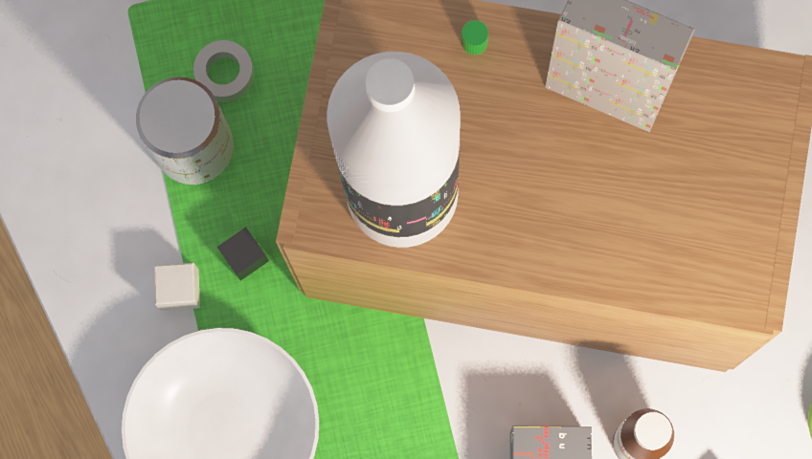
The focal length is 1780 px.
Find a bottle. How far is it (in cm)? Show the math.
Location: (396, 146)
Opposite edges: (333, 149), (459, 149)
Apparent span = 459 − 333 = 126 px
Physical span ≈ 8.6 cm
Distance = focal length × physical span ÷ apparent span = 1780 × 8.6 ÷ 126 = 121.5 cm
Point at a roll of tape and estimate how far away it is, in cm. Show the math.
Location: (219, 53)
Opposite edges: (203, 48), (247, 91)
Apparent span = √((247 − 203)² + (91 − 48)²) = 62 px
Physical span ≈ 5.9 cm
Distance = focal length × physical span ÷ apparent span = 1780 × 5.9 ÷ 62 = 169.4 cm
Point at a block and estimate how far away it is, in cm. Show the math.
Location: (176, 286)
Opposite edges: (175, 263), (178, 309)
Apparent span = √((178 − 175)² + (309 − 263)²) = 46 px
Physical span ≈ 4.1 cm
Distance = focal length × physical span ÷ apparent span = 1780 × 4.1 ÷ 46 = 158.7 cm
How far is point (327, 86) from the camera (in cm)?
142.2
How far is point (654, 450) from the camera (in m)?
1.492
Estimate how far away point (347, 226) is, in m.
1.399
